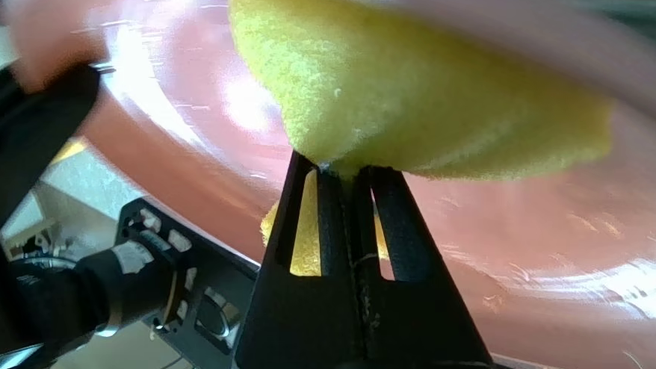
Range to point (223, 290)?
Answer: 51.2 cm
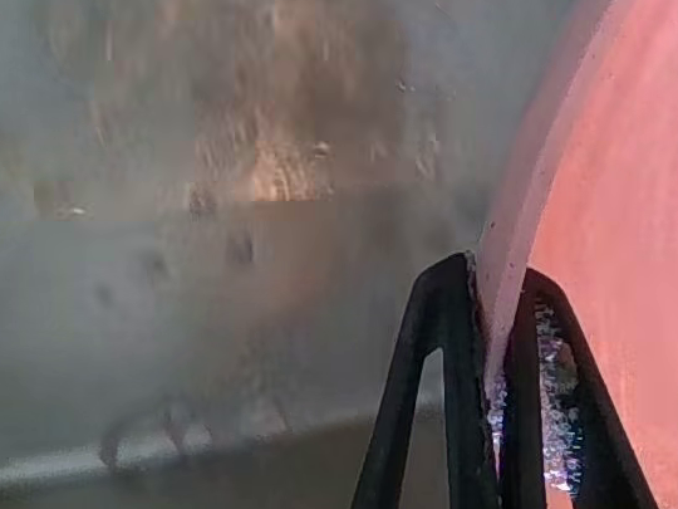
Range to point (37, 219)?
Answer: 36.6 cm
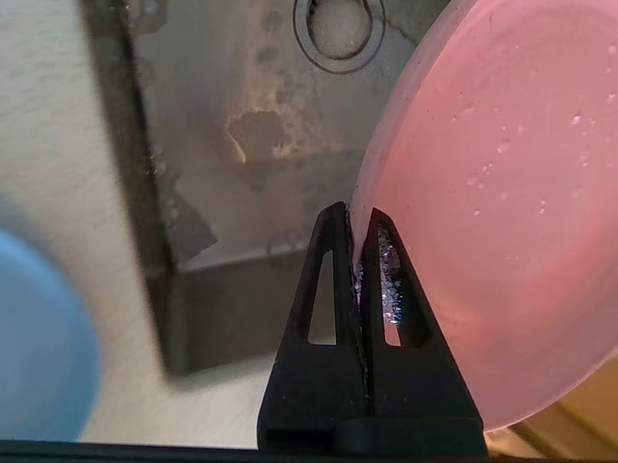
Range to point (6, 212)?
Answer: 24.5 cm
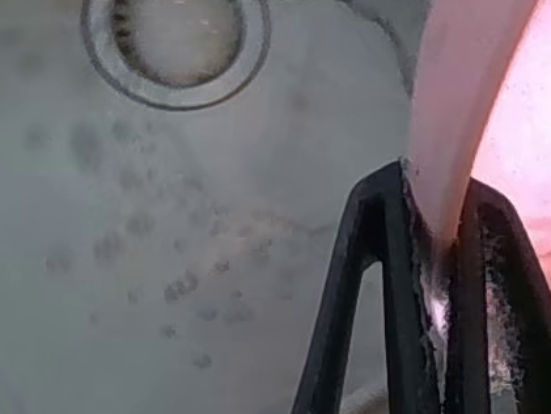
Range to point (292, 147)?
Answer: 55.1 cm
